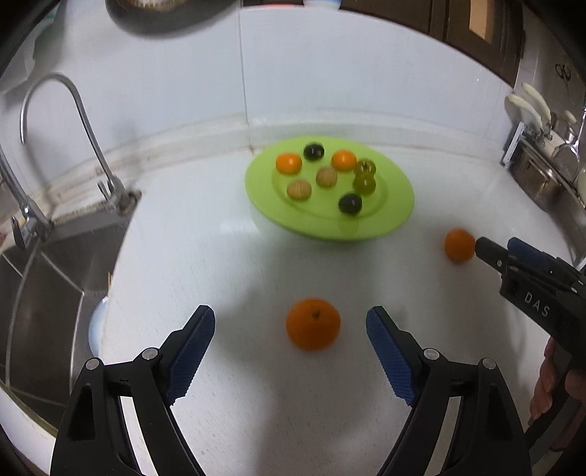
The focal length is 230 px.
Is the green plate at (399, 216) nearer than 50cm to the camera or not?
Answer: yes
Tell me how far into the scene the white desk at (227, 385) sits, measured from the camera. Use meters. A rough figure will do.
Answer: approx. 0.15m
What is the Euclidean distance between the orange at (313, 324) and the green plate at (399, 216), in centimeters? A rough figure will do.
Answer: approx. 16cm
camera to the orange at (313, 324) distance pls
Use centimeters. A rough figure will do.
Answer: approx. 15cm
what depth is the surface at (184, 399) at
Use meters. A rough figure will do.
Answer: approx. 0.13m
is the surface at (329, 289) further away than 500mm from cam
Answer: no
